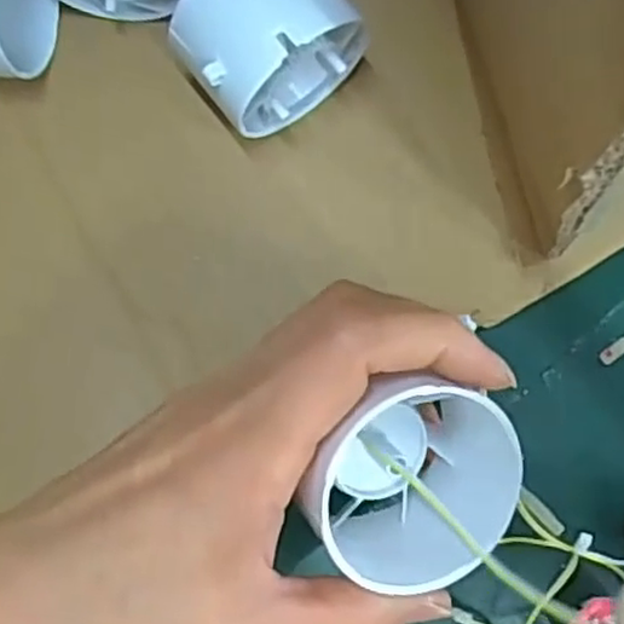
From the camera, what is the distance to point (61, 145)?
10.45 inches

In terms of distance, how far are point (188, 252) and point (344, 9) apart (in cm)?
8.9

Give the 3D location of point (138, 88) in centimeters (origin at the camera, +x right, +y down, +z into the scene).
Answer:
(-5.8, -7.4, 26.7)

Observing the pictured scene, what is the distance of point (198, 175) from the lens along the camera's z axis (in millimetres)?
263

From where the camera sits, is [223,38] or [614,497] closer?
[223,38]

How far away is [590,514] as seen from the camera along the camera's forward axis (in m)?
0.257

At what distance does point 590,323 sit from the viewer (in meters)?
0.263

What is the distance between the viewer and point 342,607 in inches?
7.23

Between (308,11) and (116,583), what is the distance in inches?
5.94

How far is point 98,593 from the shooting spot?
170mm

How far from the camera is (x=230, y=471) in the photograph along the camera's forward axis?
16.5 centimetres

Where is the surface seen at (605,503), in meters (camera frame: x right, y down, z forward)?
(0.091, 0.059, 0.257)

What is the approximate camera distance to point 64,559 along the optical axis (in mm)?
174

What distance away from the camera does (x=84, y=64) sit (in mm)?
268

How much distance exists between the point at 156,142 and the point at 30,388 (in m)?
0.090

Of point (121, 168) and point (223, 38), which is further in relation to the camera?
point (121, 168)

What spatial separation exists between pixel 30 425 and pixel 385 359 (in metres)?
0.136

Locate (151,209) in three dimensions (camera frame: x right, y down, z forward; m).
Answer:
(-0.052, -0.033, 0.263)

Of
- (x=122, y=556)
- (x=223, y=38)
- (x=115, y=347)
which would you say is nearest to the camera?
(x=122, y=556)

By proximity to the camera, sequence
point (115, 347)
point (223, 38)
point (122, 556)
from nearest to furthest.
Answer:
point (122, 556)
point (223, 38)
point (115, 347)

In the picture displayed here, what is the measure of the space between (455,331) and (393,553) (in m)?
0.067

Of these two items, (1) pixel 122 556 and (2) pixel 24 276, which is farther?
(2) pixel 24 276

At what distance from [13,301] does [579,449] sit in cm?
18.6
